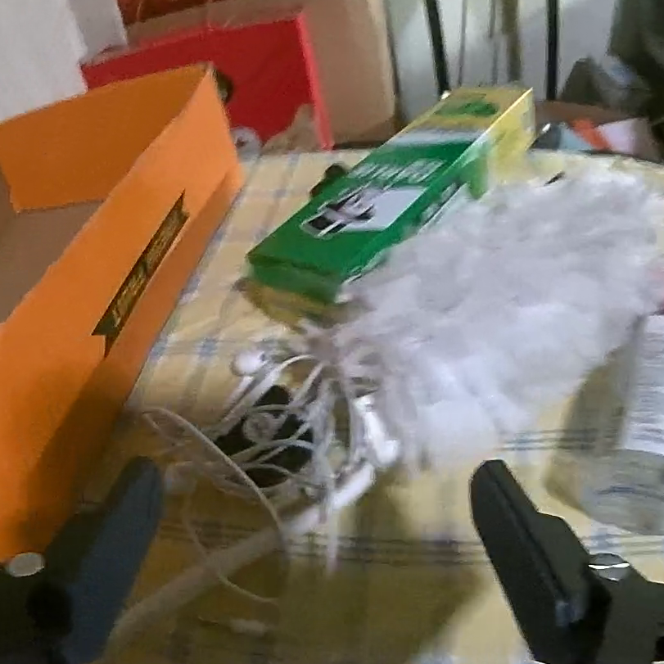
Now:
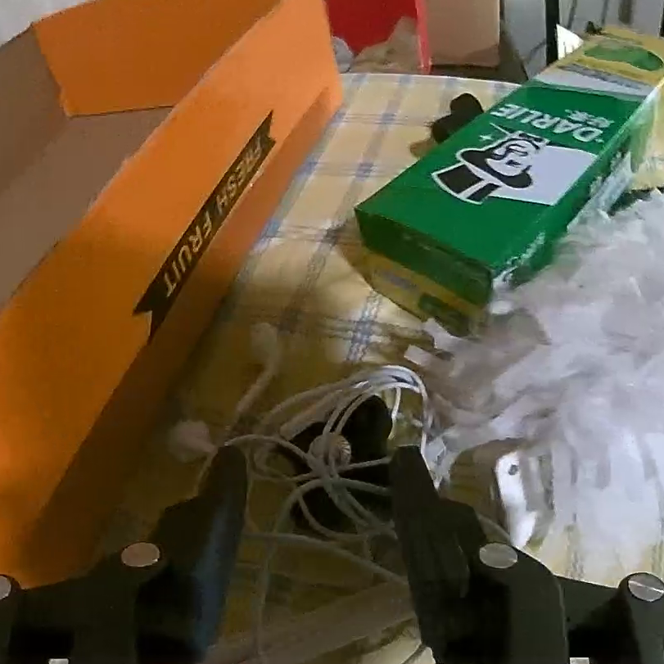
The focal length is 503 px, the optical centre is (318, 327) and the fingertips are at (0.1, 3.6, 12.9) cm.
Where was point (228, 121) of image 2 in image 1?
[150, 202]
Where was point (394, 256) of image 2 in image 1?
[277, 285]
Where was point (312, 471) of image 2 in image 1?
[216, 454]
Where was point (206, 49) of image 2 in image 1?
[129, 149]
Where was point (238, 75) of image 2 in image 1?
[156, 167]
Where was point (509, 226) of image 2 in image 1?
[352, 247]
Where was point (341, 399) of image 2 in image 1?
[247, 396]
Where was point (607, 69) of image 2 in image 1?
[450, 122]
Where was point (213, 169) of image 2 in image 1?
[140, 237]
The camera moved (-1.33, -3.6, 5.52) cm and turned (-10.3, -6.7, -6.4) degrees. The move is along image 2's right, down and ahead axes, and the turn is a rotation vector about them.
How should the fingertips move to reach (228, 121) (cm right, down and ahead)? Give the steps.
In image 1: (150, 202)
Lens distortion: noticeable, but triangulation still works here
Without the rotation = (150, 202) rotated by (10.3, 6.7, 6.4) degrees = (225, 90)
Shift in y = 90 - 121 = -31 px
Pixels from centre = 90 - 327 = -237 px
Depth = (focal length * move down - pixels from centre * move ahead) / shift = (503 * (-3.6) - (-237) * 5.52) / (-31) = (-1810.8 - (-1308.24)) / (-31) = -502.56 / (-31) = 16.2 cm
Right of the camera ≈ -3.1 cm
Down from the camera ≈ -7.1 cm
Offset = (right, down, depth) - fingertips = (-3.1, -7.1, 16.2) - (0.1, 3.6, 12.9) = (-3.2, -10.7, 3.3) cm
If I closed now, would that point be between the fingertips? no
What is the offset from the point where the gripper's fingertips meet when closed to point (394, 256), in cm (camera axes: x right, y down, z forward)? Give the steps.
In image 1: (277, 285)
Lens distortion: small
Without the rotation = (277, 285) rotated by (10.3, 6.7, 6.4) degrees = (346, 191)
Shift in y = 191 - 256 = -65 px
Pixels from centre = 191 - 327 = -136 px
Depth = (focal length * move down - pixels from centre * move ahead) / shift = (503 * (-3.6) - (-136) * 5.52) / (-65) = (-1810.8 - (-750.72)) / (-65) = -1060.08 / (-65) = 16.3 cm
Right of the camera = (x - centre x) * depth / focal length = (394 - 318) * 16.3 / 503 = 2.5 cm
Down from the camera = (y - centre y) * depth / focal length = (256 - 327) * 16.3 / 503 = -2.3 cm
Offset = (right, down, depth) - fingertips = (2.5, -2.3, 16.3) - (0.1, 3.6, 12.9) = (2.4, -5.9, 3.4) cm
If I closed now, would that point be between the fingertips? no
